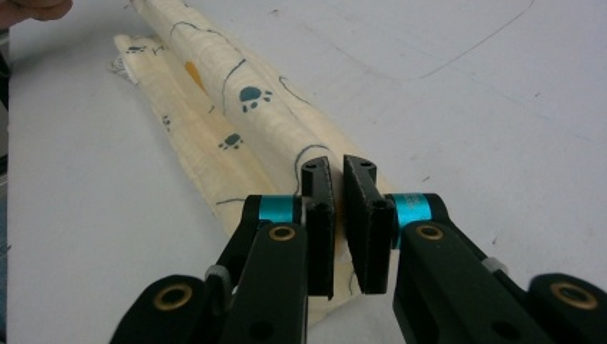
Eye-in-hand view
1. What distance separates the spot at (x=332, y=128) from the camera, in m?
From the viewpoint of this photo, the spot at (x=332, y=128) is 0.19 m away.
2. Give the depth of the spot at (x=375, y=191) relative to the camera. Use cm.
The spot at (x=375, y=191) has a depth from the camera of 8 cm.
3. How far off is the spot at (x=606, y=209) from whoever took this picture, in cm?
From the lens, the spot at (x=606, y=209) is about 13 cm away.
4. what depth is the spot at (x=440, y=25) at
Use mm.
In camera coordinates, the spot at (x=440, y=25) has a depth of 231 mm.
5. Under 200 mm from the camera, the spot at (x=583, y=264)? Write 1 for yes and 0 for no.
1
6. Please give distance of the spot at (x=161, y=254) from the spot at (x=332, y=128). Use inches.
The Euclidean distance from the spot at (x=161, y=254) to the spot at (x=332, y=128) measures 5 in.
